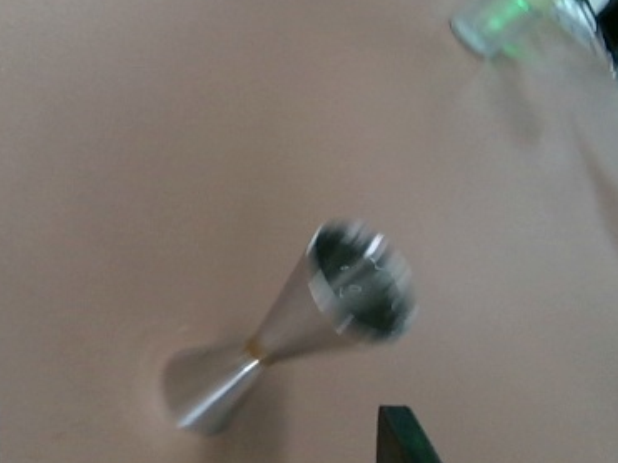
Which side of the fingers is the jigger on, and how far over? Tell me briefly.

About 5 centimetres to the right, I think.

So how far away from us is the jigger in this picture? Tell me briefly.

24 centimetres.

